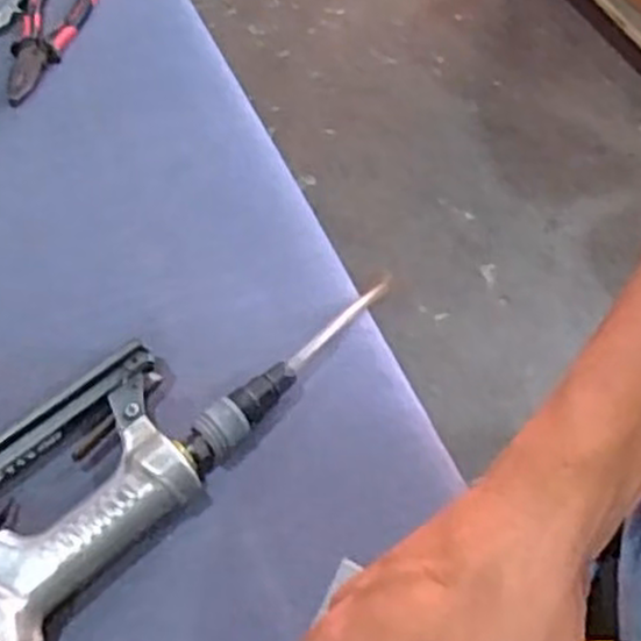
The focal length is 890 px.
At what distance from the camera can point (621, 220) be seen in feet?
5.130

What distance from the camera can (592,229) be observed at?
1549 millimetres

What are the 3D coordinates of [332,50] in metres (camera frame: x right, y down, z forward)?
(0.023, -0.528, 1.694)

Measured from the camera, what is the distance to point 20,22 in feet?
2.294

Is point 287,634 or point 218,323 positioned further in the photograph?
point 218,323

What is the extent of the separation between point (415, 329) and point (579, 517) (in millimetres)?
1170

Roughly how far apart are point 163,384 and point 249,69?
1.202 meters

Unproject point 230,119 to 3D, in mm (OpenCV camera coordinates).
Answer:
(-71, -161, 694)

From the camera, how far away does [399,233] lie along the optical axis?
152.5cm

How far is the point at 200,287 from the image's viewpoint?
0.609m

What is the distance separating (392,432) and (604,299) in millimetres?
1024

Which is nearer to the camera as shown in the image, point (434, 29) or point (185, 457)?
point (185, 457)

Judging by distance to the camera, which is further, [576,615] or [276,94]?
[276,94]

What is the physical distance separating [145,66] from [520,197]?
1.000 metres

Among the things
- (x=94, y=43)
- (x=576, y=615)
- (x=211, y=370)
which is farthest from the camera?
(x=94, y=43)

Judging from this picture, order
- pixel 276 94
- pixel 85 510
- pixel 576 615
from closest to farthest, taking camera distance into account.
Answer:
pixel 576 615
pixel 85 510
pixel 276 94

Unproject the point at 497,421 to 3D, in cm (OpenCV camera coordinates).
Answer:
(26.0, 14.5, 136.7)

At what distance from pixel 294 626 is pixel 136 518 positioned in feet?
0.348

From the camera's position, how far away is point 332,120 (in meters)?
1.629

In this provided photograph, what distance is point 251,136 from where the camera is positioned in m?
0.687

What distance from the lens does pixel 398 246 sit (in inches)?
59.48

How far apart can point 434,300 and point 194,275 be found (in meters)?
0.900

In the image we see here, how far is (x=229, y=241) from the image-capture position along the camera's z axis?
2.061 ft
